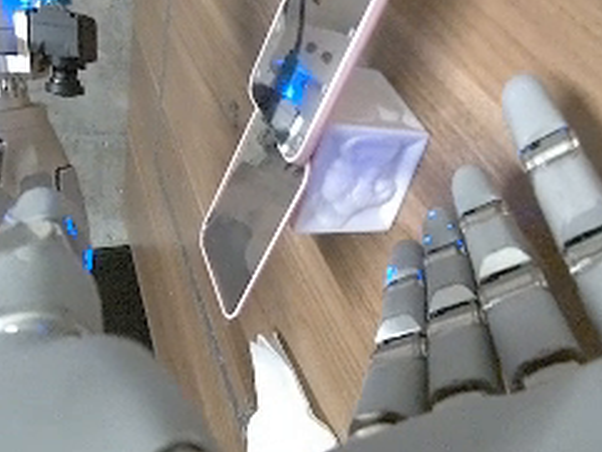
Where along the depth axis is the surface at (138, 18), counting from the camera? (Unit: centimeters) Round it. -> Approximately 88 cm.
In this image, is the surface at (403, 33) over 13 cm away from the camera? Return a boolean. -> True
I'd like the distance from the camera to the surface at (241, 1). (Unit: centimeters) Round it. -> Approximately 48 cm.
